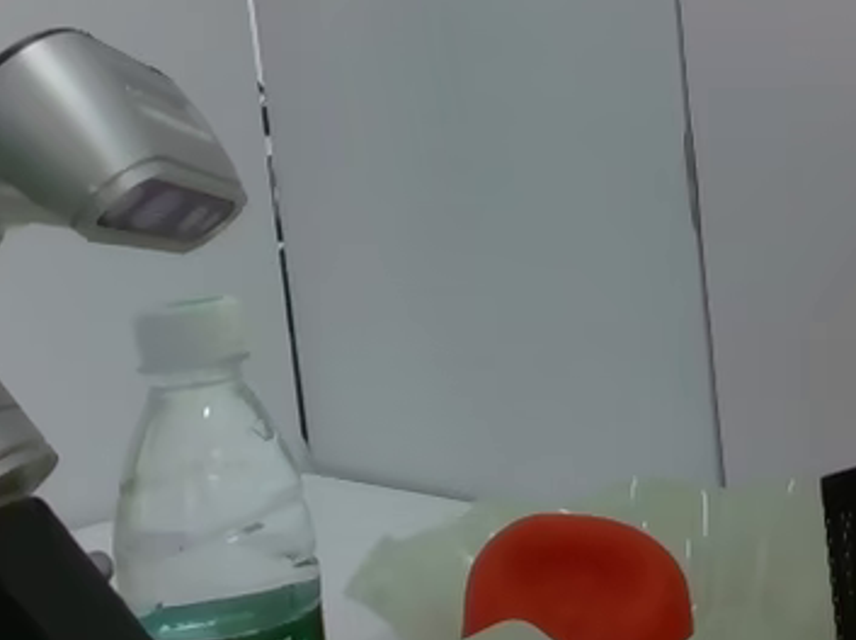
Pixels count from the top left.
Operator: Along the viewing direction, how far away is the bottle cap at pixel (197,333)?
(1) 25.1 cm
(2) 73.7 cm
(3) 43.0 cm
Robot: 3
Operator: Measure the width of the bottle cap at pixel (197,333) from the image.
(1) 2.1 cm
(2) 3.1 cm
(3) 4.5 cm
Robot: 1
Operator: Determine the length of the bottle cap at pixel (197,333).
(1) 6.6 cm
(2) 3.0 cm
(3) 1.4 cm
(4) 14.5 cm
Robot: 2
